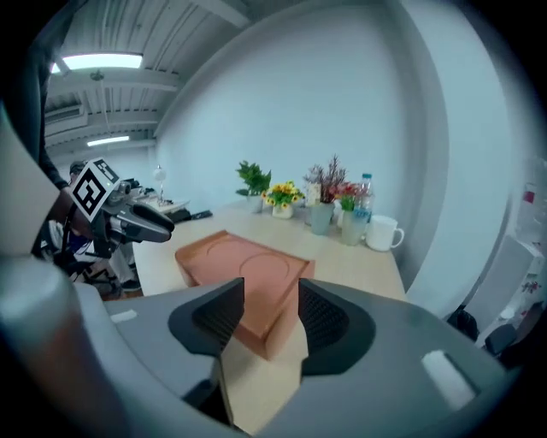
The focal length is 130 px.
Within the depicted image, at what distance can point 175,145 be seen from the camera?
2.02 meters

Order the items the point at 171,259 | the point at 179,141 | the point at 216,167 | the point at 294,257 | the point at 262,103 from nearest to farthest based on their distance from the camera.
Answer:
the point at 294,257, the point at 171,259, the point at 262,103, the point at 216,167, the point at 179,141

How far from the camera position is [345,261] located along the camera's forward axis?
0.31 m

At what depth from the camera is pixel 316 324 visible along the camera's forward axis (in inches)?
2.65

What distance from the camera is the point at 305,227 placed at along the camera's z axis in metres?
0.53

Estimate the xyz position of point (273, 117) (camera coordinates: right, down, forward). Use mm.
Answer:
(4, -810, 898)

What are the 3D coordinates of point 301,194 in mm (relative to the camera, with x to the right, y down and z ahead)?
(139, -112, 631)

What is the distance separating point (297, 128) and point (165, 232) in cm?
100.6

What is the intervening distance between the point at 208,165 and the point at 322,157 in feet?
4.72

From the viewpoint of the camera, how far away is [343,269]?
28.2cm

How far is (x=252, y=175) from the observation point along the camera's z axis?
2.204 ft

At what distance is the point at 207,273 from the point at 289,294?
5.58 inches

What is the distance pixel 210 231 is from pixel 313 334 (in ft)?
1.77

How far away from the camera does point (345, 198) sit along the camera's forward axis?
0.44 metres

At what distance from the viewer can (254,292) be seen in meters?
0.16

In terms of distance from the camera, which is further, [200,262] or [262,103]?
[262,103]

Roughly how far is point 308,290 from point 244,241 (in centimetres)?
22.5

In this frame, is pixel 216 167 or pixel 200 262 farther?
pixel 216 167

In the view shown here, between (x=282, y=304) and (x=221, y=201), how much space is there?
1.59 m

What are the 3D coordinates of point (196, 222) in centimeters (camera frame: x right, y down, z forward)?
(-40.4, 3.0, 61.6)

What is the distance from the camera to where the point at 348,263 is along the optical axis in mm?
299

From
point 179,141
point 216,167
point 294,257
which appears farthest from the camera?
point 179,141

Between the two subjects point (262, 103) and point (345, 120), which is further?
point (262, 103)
